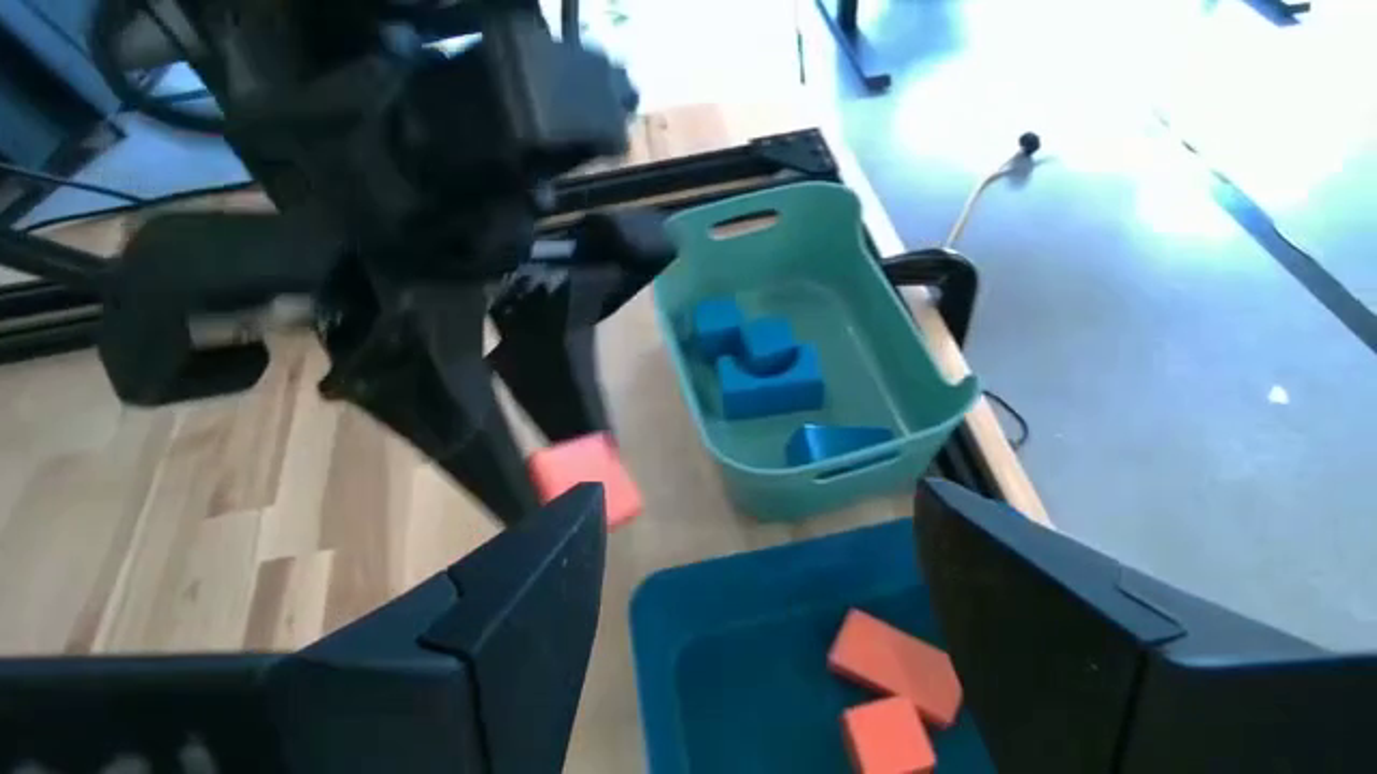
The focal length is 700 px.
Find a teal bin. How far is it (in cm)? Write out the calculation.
Pixel: (777, 254)
Opposite edges: (684, 397), (902, 304)
Apparent size = √((902 - 684)² + (397 - 304)²) = 237 px
Real size ≈ 14.8 cm
Distance = focal length × real size / apparent size = 700 × 14.8 / 237 = 43.7 cm
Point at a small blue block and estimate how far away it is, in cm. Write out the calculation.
Pixel: (758, 396)
Opposite edges: (722, 390), (820, 375)
Apparent size = √((820 - 722)² + (390 - 375)²) = 99 px
Real size ≈ 6.0 cm
Distance = focal length × real size / apparent size = 700 × 6.0 / 99 = 42.4 cm
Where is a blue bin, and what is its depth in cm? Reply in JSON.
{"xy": [739, 613], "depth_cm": 35.6}
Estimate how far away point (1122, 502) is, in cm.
129.3
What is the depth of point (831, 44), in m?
2.43
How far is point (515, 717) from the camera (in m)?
0.07
